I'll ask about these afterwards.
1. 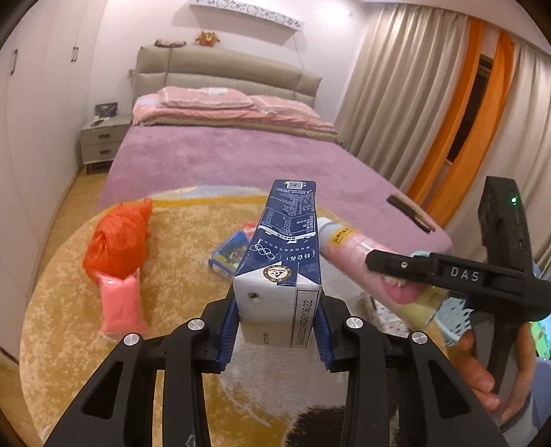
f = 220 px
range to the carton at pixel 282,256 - 10.4 centimeters.
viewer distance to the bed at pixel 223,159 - 94.4 centimeters.
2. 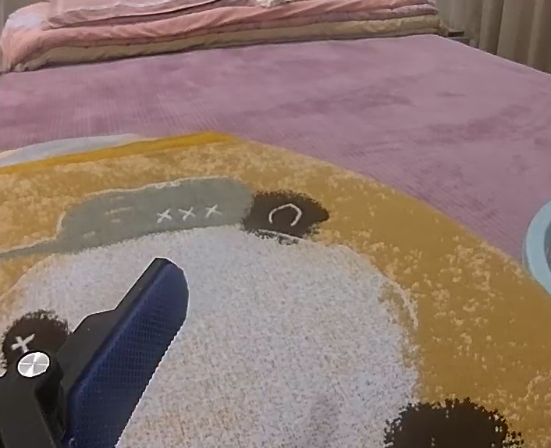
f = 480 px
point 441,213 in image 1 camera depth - 151.9 centimeters.
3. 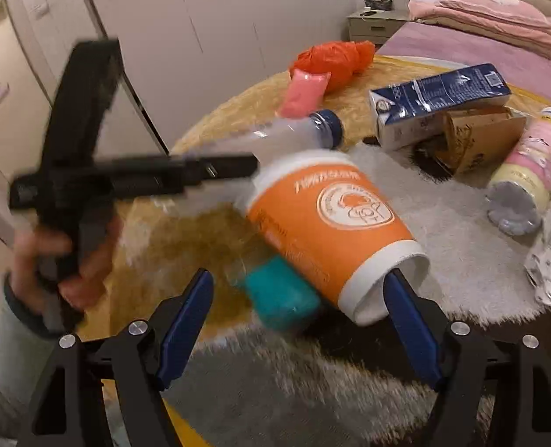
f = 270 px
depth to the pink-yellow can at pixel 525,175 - 11.9 centimeters.
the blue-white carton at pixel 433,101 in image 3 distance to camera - 17.5 centimeters.
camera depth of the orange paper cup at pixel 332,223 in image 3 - 13.5 centimeters.
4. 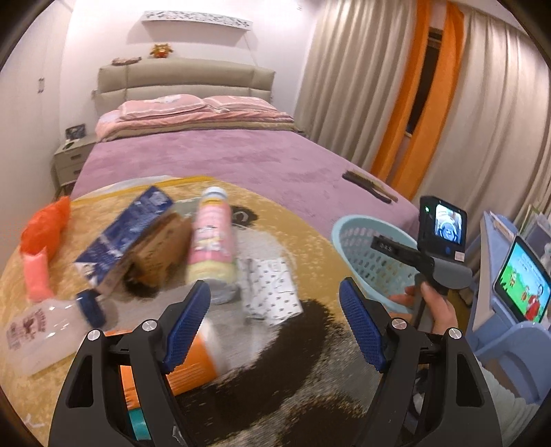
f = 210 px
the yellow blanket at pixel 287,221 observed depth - 33.1 centimeters.
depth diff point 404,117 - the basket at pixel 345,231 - 97.9 centimeters.
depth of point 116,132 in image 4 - 100.4 centimeters.
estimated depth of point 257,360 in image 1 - 18.1 centimeters.
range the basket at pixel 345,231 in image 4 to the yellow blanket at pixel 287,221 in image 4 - 15.2 centimeters.
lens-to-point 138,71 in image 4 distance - 117.5 centimeters.
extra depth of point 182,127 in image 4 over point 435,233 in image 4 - 106.7 centimeters.
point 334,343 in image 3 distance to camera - 15.4 centimeters.
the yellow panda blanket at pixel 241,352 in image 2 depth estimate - 22.1 centimeters.
